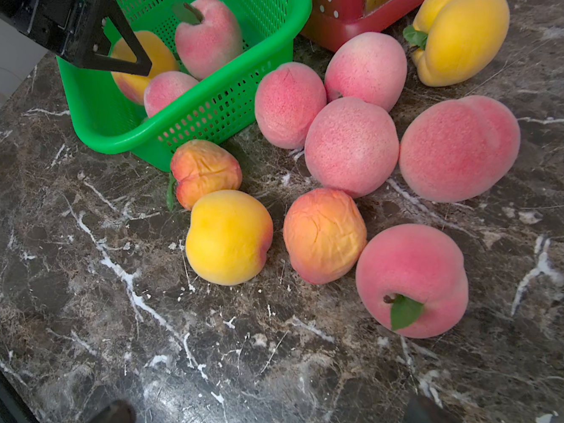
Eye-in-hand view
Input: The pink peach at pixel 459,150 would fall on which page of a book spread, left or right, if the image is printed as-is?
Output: right
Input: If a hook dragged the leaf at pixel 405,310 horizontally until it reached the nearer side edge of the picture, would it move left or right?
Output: right
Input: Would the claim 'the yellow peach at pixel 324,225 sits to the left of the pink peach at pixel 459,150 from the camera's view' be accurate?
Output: yes
